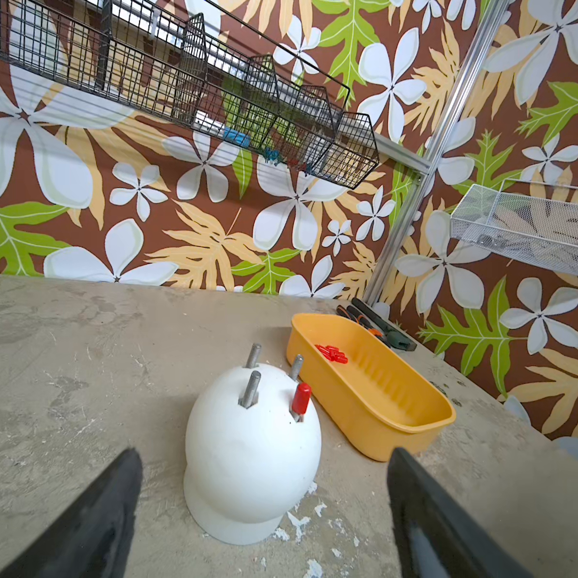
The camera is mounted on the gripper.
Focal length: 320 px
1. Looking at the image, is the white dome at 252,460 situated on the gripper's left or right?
left
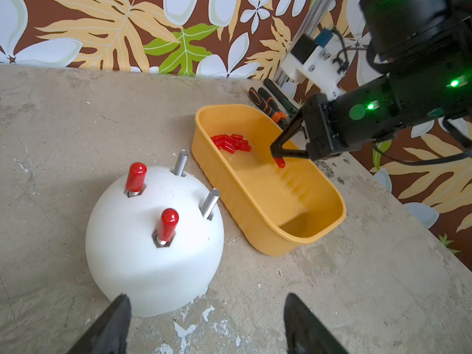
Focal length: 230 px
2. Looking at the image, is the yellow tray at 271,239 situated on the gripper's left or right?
right
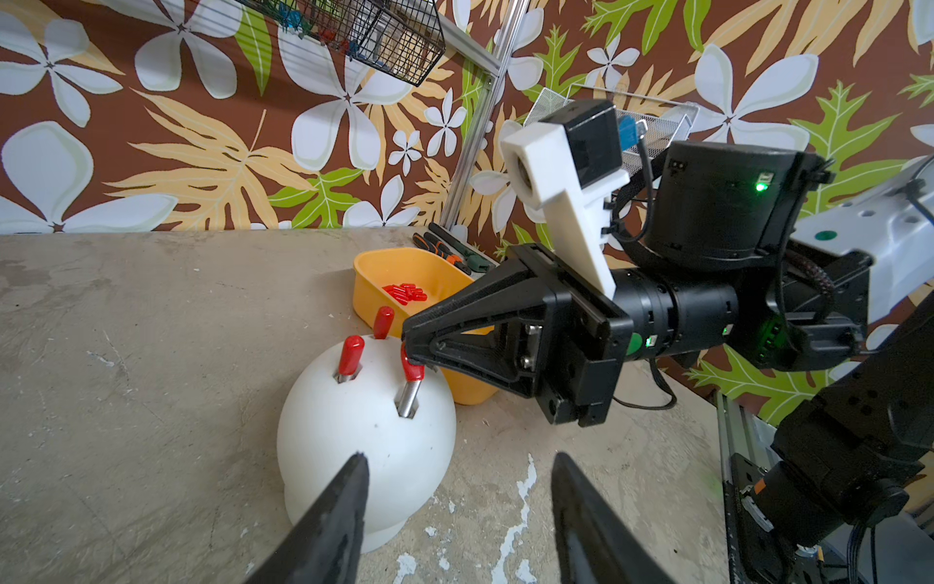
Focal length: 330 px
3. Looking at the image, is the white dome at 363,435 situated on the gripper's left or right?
left
